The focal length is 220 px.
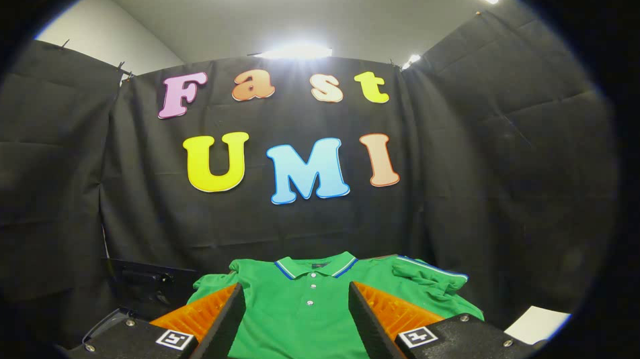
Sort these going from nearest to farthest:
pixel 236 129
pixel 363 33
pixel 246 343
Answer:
pixel 246 343 → pixel 236 129 → pixel 363 33

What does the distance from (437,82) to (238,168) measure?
1135mm

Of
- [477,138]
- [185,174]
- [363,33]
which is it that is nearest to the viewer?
[477,138]

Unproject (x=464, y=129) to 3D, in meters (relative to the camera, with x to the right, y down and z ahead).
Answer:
(0.666, -0.271, 0.826)

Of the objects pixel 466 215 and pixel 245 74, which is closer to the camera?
pixel 466 215

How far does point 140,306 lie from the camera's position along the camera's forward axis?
0.354m

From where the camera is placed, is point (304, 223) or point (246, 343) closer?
point (246, 343)

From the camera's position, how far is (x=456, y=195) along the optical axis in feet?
2.867

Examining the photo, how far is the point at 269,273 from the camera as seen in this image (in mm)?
351

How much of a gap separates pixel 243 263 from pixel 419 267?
12.28 inches

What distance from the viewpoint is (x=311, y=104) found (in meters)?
1.064

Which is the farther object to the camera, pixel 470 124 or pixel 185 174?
pixel 185 174

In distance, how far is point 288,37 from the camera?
6.786ft

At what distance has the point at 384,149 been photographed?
107.3 centimetres

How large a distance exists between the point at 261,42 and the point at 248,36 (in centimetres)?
19.9

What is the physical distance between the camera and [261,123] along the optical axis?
1.018m

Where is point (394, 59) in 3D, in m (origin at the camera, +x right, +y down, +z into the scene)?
(1.097, -1.965, 2.551)

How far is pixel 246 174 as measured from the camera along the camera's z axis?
95.9 cm

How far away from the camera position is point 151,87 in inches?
34.80

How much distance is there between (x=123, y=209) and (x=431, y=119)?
1609 millimetres

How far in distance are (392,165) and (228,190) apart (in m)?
0.801

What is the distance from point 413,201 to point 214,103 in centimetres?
118.0

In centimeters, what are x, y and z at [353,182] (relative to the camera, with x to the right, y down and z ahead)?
(15.5, 1.3, 101.5)
